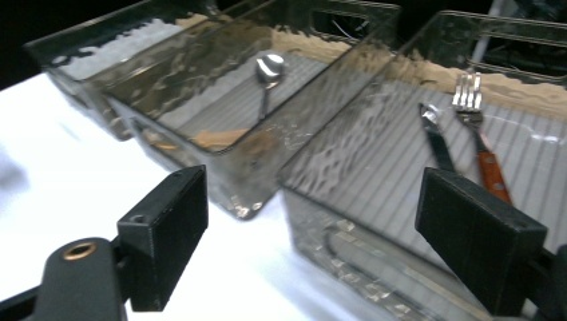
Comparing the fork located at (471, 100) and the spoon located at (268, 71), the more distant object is the spoon.
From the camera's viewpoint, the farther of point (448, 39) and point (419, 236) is point (448, 39).
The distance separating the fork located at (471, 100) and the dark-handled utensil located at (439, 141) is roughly 7.2 centimeters.
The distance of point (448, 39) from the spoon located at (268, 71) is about 19.4 centimeters.
